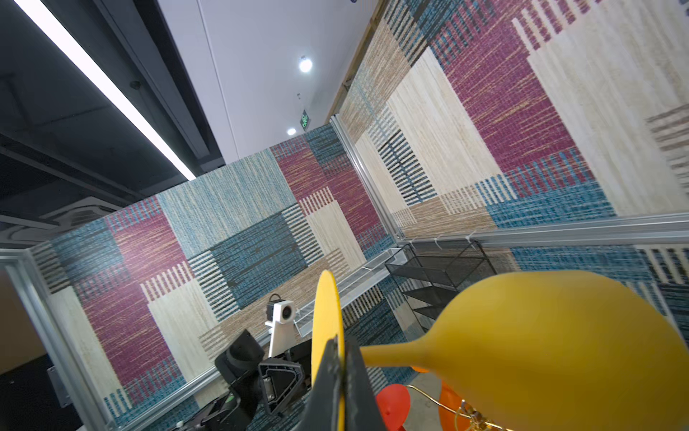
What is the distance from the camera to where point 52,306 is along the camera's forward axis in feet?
2.142

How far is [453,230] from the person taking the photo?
730mm

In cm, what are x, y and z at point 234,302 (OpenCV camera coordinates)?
(-34.6, 27.3, 78.8)

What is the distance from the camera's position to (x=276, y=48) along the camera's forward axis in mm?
2086

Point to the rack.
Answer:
[476, 417]

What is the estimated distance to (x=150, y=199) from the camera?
75.4cm

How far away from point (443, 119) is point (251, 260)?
70.0 centimetres

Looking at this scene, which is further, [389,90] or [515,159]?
[389,90]

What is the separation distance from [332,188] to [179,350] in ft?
2.279

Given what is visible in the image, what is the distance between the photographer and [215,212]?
80.7 cm

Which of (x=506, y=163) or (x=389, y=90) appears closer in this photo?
(x=506, y=163)

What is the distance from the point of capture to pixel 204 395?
0.724 meters

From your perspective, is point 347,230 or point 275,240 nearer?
point 275,240

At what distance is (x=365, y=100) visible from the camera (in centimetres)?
78.0

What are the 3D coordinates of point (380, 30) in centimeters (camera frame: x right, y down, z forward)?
(10.0, -42.4, 60.1)

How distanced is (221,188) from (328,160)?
15.88 inches

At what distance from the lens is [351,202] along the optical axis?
97.3 cm

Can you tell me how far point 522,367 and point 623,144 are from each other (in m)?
0.450
